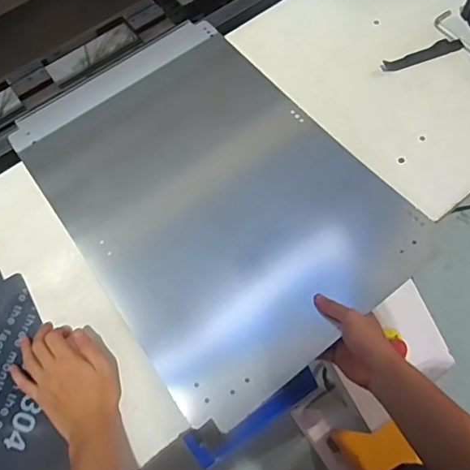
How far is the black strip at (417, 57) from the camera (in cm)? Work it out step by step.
Edge pixels: (381, 70), (461, 40)
Physical span ≈ 15.1 cm
Span in pixels = √((461 − 381)² + (70 − 40)²) = 85 px
Focal length ≈ 480 px
Distance from the camera = focal length × physical span ÷ span in pixels = 480 × 15.1 ÷ 85 = 85.3 cm
